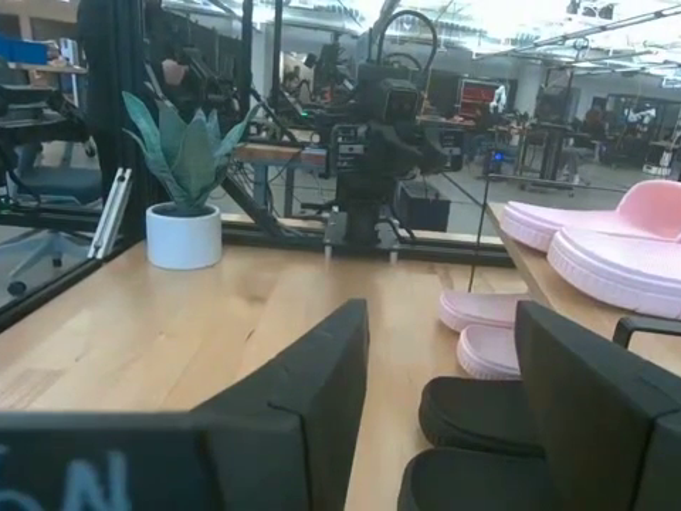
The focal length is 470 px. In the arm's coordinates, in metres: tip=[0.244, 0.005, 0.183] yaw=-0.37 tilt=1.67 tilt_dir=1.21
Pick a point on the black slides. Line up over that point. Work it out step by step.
Black slides: pixel (485, 412)
Spot straight below the gripper: below the picture
Gap right in the picture ≈ 0.081 m
Gap up in the picture ≈ 0.226 m
Picture right, in the arm's axes = (cos(yaw), sin(yaw)) = (cos(-0.37), sin(-0.37)) = (0.932, -0.362)
Picture up, in the arm's axes = (-sin(yaw), cos(yaw)) = (0.362, 0.932)
Move = gap right × picture right + gap up × picture up = 0.081 × (0.932, -0.362) + 0.226 × (0.362, 0.932) = (0.157, 0.181) m
New position = tip + move = (0.244, 0.005) + (0.157, 0.181) = (0.401, 0.186) m
Distance to move = √(0.157² + 0.181²) = 0.240 m
Already lined up (within 0.02 m)? 0.240 ≥ 0.02, so no
